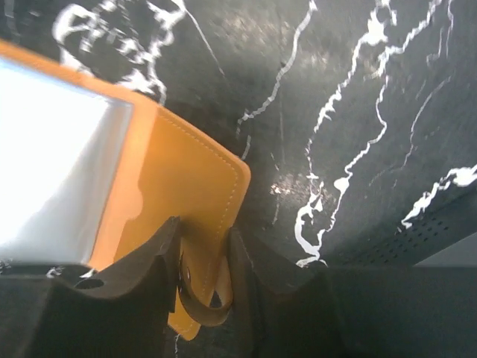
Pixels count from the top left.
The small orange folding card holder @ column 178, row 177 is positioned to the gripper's left.
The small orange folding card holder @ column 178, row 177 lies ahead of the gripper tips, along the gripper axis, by 12 mm.
